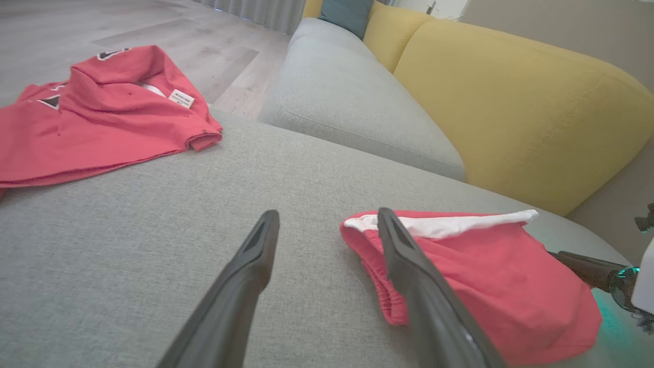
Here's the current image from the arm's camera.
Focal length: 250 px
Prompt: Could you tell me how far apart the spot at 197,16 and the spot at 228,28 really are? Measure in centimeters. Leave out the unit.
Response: 33.2

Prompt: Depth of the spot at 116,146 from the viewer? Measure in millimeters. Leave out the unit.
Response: 242

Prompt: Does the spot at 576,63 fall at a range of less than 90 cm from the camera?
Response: Yep.

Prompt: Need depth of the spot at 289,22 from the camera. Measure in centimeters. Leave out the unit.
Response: 310.7

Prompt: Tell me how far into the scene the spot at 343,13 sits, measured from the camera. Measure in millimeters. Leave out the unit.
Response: 2245

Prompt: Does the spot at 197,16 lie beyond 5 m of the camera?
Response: Nope.

